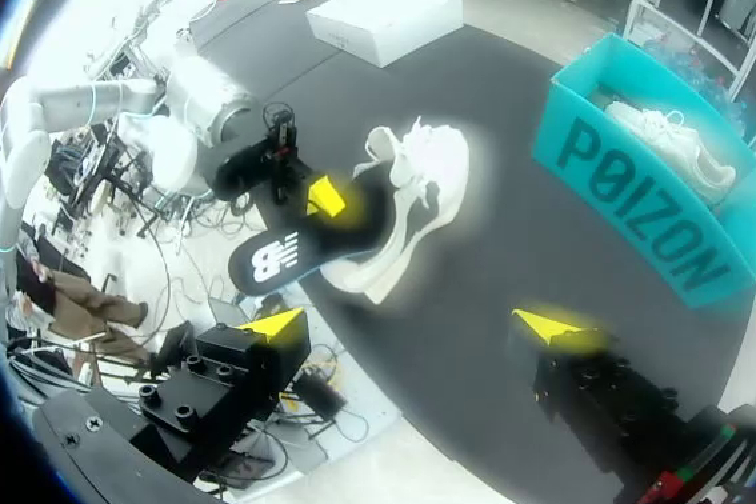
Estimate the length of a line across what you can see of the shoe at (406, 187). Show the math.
Real span: about 24.5 cm
Edges: (370, 297), (428, 125)
Apparent span = sqrt((428 - 370)^2 + (297 - 125)^2) = 182 px
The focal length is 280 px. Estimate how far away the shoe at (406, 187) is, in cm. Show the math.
Depth = focal length * real span / apparent span = 280 * 24.5 / 182 = 37.7 cm
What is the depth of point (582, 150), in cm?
32.7
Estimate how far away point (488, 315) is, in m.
0.335
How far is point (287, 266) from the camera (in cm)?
24.6
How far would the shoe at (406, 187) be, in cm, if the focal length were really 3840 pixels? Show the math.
Depth = focal length * real span / apparent span = 3840 * 24.5 / 182 = 516.9 cm
